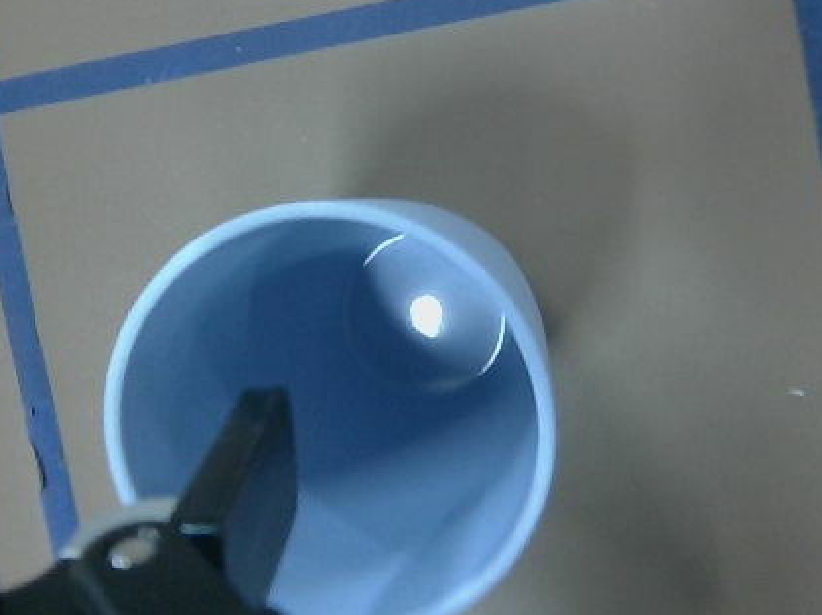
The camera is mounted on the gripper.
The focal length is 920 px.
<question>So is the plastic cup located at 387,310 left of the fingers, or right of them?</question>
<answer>left</answer>
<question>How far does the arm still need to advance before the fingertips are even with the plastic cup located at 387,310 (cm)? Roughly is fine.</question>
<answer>10</answer>
